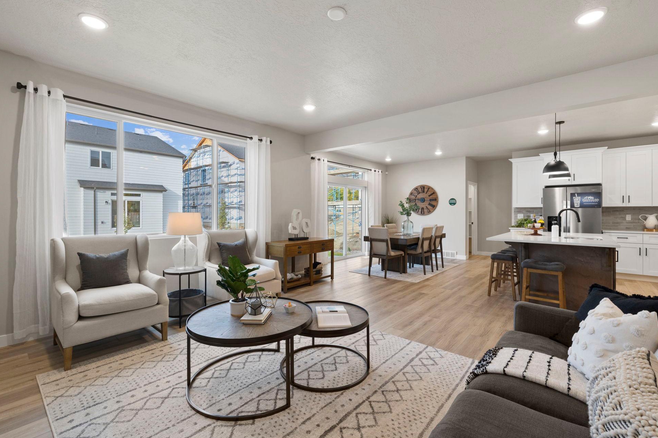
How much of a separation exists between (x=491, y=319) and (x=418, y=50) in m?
2.95

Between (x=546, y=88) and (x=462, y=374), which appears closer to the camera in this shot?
(x=462, y=374)

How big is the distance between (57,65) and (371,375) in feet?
13.4

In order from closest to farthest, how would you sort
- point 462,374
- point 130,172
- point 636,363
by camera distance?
point 636,363 < point 462,374 < point 130,172

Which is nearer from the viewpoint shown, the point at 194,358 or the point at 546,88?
the point at 194,358

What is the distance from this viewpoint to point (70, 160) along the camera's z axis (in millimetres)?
3296

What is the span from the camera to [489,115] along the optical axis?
11.9ft

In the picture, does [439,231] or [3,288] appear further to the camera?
[439,231]

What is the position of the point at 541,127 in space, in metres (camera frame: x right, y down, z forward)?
(3.49, -1.50, 5.03)

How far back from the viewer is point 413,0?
208 cm

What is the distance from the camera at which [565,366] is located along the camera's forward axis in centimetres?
148

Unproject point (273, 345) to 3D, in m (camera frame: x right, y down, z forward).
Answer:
(-0.50, 1.15, 2.81)

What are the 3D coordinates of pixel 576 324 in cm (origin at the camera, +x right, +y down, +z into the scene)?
(146, 62, 181)

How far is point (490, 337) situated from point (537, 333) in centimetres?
116

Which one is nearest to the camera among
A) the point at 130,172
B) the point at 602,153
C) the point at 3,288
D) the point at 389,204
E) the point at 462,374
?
the point at 462,374

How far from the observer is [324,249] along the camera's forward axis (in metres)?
5.33

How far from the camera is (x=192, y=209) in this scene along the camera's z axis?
4.32 m

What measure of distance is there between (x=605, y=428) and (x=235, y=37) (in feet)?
10.2

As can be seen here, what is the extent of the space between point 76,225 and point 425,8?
3.89 metres

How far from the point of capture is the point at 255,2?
2.12 meters

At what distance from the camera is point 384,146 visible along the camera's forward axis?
6572mm

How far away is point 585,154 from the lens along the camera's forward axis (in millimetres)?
5793

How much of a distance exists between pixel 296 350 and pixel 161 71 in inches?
119
